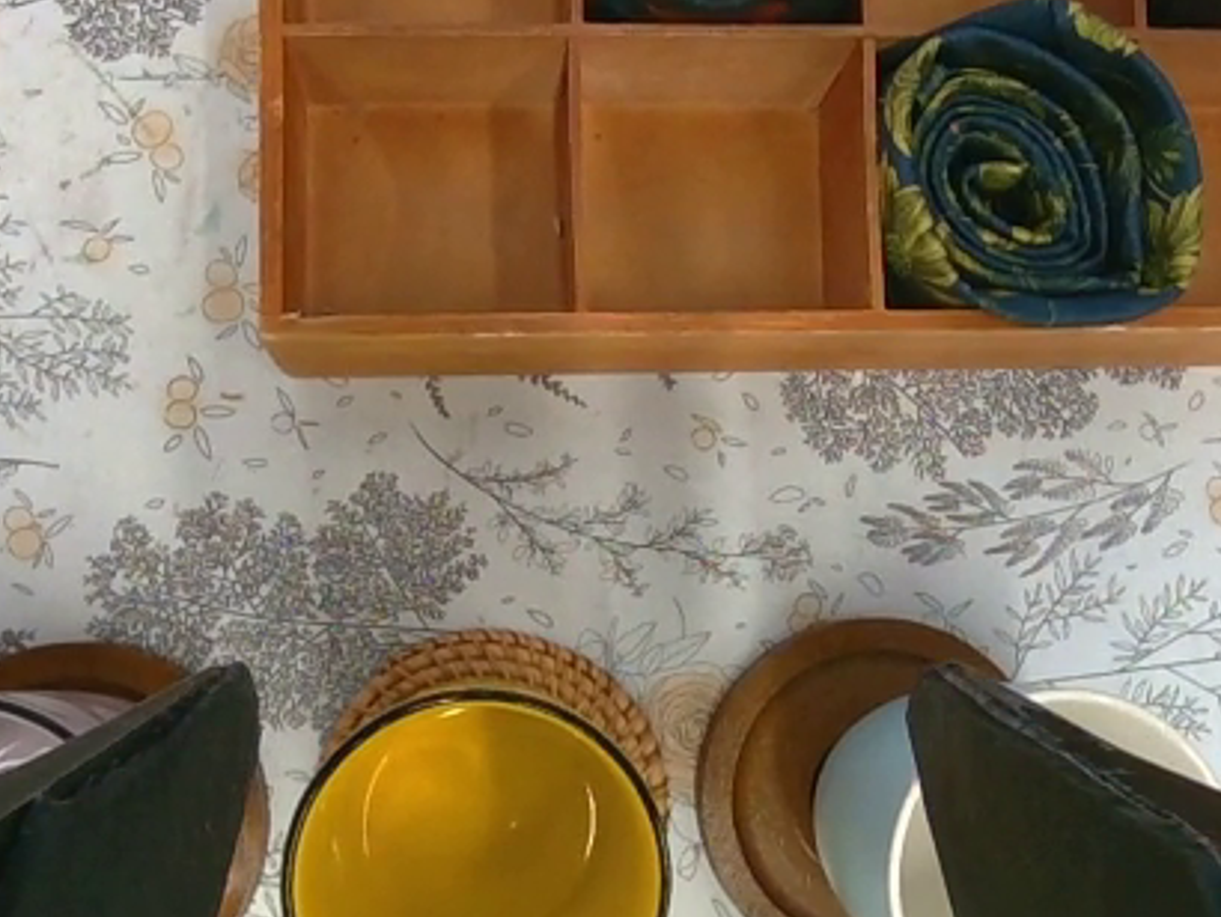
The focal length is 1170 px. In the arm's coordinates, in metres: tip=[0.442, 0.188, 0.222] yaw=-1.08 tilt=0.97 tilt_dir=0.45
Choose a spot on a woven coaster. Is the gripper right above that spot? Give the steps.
Woven coaster: pixel (513, 662)
Spot straight below the gripper: (548, 679)
Offset right in the picture ≈ -0.010 m
Offset up in the picture ≈ 0.005 m
Picture right, in the arm's axes = (cos(yaw), sin(yaw)) = (cos(-1.08), sin(-1.08)) = (0.471, -0.882)
Picture up, in the arm's axes = (-sin(yaw), cos(yaw)) = (0.882, 0.471)
Move = offset right × picture right + offset up × picture up = -0.010 × (0.471, -0.882) + 0.005 × (0.882, 0.471) = (0.000, 0.011) m
New position = tip + move = (0.442, 0.188) + (0.000, 0.011) = (0.442, 0.199) m
Length of the move = √(0.000² + 0.011²) = 0.011 m
Lined up (within 0.02 m)? 0.011 < 0.02, so yes
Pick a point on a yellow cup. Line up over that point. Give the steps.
Yellow cup: pixel (474, 879)
Spot straight below the gripper: (548, 679)
Offset right in the picture ≈ -0.021 m
Offset up in the picture ≈ -0.059 m
Picture right, in the arm's axes = (cos(yaw), sin(yaw)) = (cos(-1.08), sin(-1.08)) = (0.471, -0.882)
Picture up, in the arm's axes = (-sin(yaw), cos(yaw)) = (0.882, 0.471)
Move = offset right × picture right + offset up × picture up = -0.021 × (0.471, -0.882) + (-0.059) × (0.882, 0.471) = (-0.062, -0.009) m
New position = tip + move = (0.442, 0.188) + (-0.062, -0.009) = (0.380, 0.179) m
Length of the move = √((-0.062)² + (-0.009)²) = 0.063 m
Lined up before moving (within 0.02 m)? 0.063 ≥ 0.02, so no
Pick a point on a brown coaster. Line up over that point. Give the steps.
Brown coaster: pixel (787, 713)
Spot straight below the gripper: (548, 679)
Offset right in the picture ≈ 0.073 m
Offset up in the picture ≈ -0.010 m
Picture right, in the arm's axes = (cos(yaw), sin(yaw)) = (cos(-1.08), sin(-1.08)) = (0.471, -0.882)
Picture up, in the arm's axes = (-sin(yaw), cos(yaw)) = (0.882, 0.471)
Move = offset right × picture right + offset up × picture up = 0.073 × (0.471, -0.882) + (-0.010) × (0.882, 0.471) = (0.026, -0.069) m
New position = tip + move = (0.442, 0.188) + (0.026, -0.069) = (0.468, 0.119) m
Length of the move = √(0.026² + (-0.069)²) = 0.074 m
Lined up before moving (within 0.02 m)? 0.074 ≥ 0.02, so no
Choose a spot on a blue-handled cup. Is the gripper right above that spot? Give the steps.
Blue-handled cup: pixel (871, 820)
Spot straight below the gripper: (548, 679)
Offset right in the picture ≈ 0.073 m
Offset up in the picture ≈ -0.032 m
Picture right, in the arm's axes = (cos(yaw), sin(yaw)) = (cos(-1.08), sin(-1.08)) = (0.471, -0.882)
Picture up, in the arm's axes = (-sin(yaw), cos(yaw)) = (0.882, 0.471)
Move = offset right × picture right + offset up × picture up = 0.073 × (0.471, -0.882) + (-0.032) × (0.882, 0.471) = (0.006, -0.079) m
New position = tip + move = (0.442, 0.188) + (0.006, -0.079) = (0.448, 0.109) m
Length of the move = √(0.006² + (-0.079)²) = 0.079 m
Lined up (within 0.02 m)? 0.079 ≥ 0.02, so no
